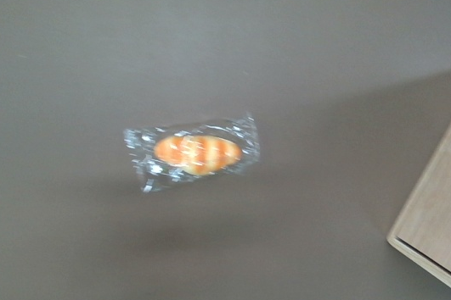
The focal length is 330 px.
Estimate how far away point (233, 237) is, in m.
0.55
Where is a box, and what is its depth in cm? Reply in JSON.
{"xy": [442, 216], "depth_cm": 50.1}
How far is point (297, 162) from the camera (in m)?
0.54
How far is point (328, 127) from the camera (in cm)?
53.0
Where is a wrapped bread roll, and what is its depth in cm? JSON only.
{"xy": [194, 152], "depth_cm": 48.5}
